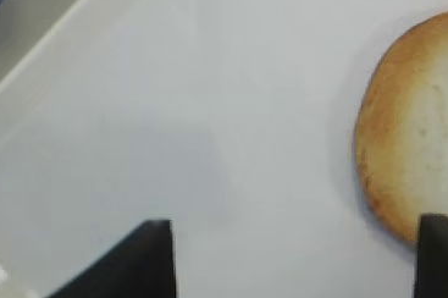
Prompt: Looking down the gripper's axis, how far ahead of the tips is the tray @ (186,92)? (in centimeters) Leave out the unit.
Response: 12.5

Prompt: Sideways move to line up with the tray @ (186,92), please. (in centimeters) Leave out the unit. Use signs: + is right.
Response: -4.0

